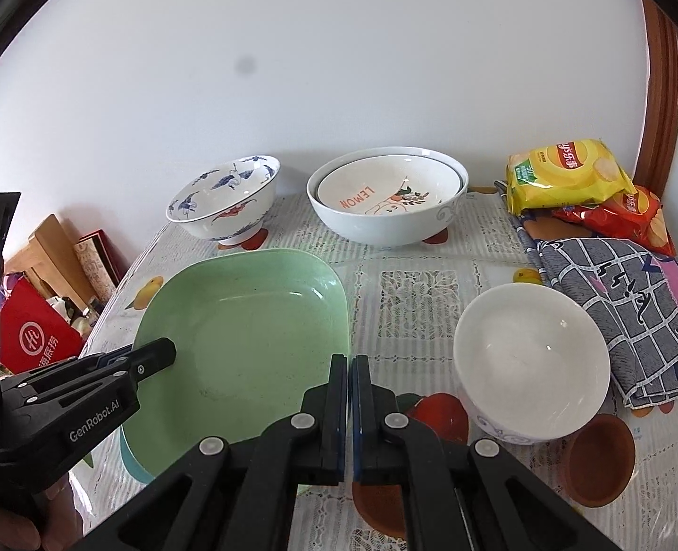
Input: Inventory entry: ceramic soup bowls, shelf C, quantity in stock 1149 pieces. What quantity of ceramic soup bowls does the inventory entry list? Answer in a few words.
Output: 1149 pieces
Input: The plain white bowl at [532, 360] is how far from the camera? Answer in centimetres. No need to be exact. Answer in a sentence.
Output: The camera sees the plain white bowl at [532, 360] at a depth of 20 centimetres.
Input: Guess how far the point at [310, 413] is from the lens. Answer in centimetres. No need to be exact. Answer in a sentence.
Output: Looking through the camera, the point at [310, 413] is about 8 centimetres away.
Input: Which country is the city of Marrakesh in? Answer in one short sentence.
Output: Marrakesh is in Morocco.
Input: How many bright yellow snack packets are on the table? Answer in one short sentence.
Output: There is one bright yellow snack packet.
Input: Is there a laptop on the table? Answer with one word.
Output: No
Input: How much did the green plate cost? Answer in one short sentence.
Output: I can't tell the plate's price from the photo.
